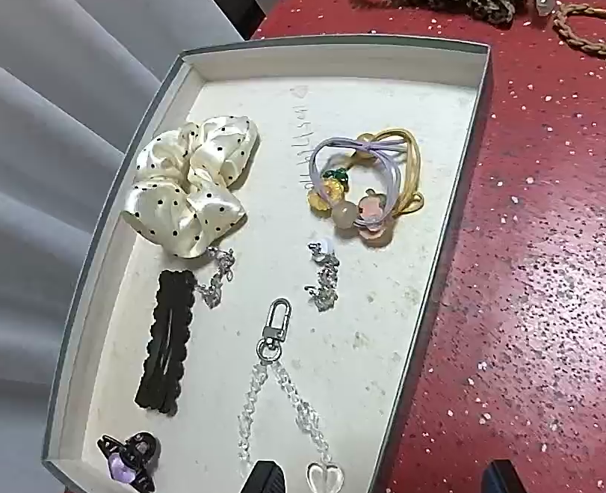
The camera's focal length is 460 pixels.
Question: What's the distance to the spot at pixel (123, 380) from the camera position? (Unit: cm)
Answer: 27 centimetres

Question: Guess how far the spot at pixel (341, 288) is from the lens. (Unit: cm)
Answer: 23 centimetres

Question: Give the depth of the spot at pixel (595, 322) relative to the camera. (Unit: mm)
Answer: 177 millimetres

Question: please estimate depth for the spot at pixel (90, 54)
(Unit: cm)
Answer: 38 centimetres

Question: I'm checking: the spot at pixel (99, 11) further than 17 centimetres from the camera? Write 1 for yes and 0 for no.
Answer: 1

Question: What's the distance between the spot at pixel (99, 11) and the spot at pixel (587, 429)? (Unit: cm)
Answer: 51 centimetres

